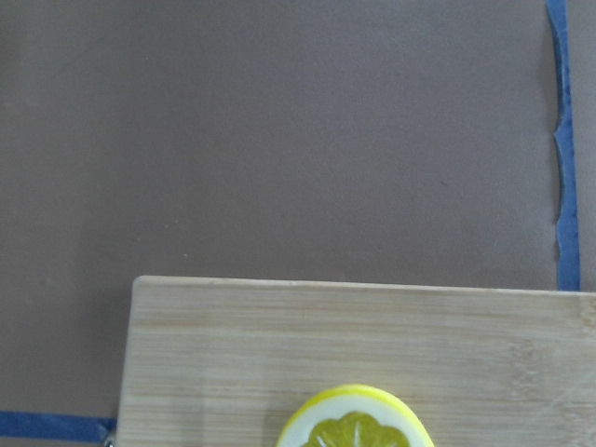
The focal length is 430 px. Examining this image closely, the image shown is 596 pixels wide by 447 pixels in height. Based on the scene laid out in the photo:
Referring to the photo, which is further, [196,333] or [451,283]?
[451,283]

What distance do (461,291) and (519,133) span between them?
0.282 feet

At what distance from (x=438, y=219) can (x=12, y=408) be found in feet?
0.657

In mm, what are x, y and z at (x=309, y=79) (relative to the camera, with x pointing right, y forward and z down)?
(5, 207, -69)

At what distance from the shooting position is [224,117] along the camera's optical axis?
204mm

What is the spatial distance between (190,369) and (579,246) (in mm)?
176

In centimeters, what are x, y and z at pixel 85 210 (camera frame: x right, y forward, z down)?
(-9.7, 19.5, -0.5)

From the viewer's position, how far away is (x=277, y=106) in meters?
0.205

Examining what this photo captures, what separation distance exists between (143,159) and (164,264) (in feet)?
0.164

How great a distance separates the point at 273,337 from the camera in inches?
6.57

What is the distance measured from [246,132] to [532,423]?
6.62 inches

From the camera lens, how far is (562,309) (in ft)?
0.554

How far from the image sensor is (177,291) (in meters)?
0.171

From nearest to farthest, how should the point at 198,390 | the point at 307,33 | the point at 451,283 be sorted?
the point at 198,390 < the point at 451,283 < the point at 307,33

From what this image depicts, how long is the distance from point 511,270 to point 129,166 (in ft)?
0.587

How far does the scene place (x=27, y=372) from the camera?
18.2cm

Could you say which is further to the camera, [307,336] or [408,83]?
[408,83]

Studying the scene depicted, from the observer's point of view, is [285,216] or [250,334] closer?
[250,334]

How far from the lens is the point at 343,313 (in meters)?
0.169

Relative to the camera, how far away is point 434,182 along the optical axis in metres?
0.198

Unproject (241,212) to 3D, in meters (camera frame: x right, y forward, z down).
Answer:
(-0.026, 0.196, -0.004)

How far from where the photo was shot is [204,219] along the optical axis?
0.639 ft

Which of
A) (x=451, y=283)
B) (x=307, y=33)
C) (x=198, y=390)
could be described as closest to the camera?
(x=198, y=390)
